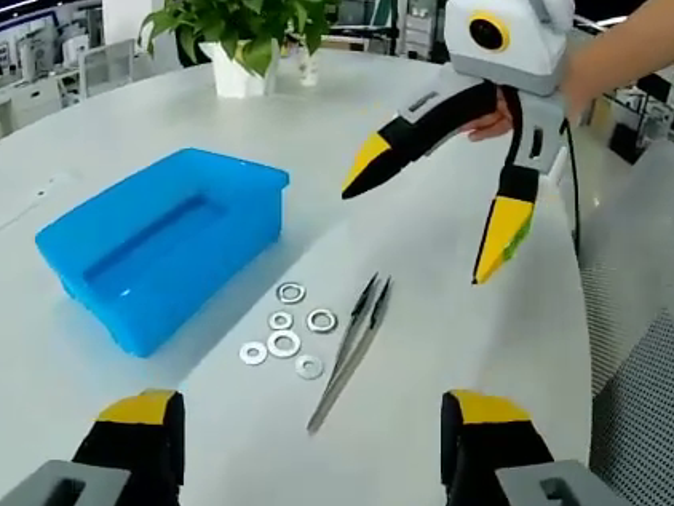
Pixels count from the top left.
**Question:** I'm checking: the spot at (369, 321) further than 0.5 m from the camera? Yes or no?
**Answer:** No.

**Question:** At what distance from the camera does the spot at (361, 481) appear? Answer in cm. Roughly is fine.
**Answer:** 13 cm.

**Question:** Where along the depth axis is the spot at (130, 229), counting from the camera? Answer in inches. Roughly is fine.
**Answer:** 10 in.

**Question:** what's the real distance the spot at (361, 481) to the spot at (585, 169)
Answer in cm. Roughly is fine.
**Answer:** 413 cm.

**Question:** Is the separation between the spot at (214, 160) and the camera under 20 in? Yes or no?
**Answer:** Yes.

